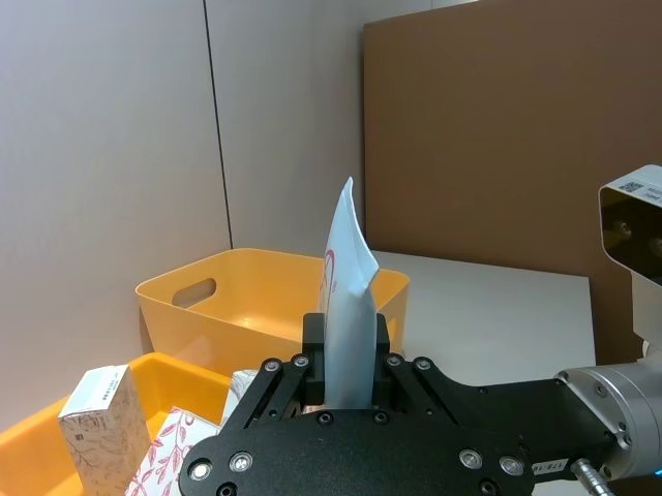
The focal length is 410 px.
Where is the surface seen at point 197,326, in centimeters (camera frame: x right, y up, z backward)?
(-13.9, -8.0, -42.6)

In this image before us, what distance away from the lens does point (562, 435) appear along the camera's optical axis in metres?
0.198

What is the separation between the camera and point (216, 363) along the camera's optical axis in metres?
0.434

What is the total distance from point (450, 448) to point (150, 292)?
18.26 inches

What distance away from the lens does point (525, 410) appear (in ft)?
0.687

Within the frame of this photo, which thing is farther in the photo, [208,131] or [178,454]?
[208,131]

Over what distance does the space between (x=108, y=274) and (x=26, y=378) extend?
127 mm

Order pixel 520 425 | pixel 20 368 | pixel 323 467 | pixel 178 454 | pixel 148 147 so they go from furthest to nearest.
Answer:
1. pixel 148 147
2. pixel 20 368
3. pixel 178 454
4. pixel 520 425
5. pixel 323 467

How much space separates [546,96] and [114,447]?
811 millimetres

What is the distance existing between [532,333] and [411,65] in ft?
1.895

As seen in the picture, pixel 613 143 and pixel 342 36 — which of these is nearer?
pixel 613 143

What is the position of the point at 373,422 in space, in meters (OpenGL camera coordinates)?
(0.015, -0.057, -0.134)

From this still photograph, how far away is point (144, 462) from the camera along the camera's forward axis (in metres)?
0.295

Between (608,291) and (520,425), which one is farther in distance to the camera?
(608,291)

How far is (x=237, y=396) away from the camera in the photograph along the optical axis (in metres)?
0.325

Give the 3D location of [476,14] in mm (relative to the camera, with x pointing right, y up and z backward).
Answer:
(272, 436, -748)

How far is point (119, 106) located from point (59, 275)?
0.194 m

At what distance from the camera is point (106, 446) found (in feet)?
1.000

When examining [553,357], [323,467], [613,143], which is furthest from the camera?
[613,143]

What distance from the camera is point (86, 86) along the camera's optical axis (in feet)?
1.362

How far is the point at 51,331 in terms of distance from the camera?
1.363 feet

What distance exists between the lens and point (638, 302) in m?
0.199

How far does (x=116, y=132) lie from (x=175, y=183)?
9.7cm
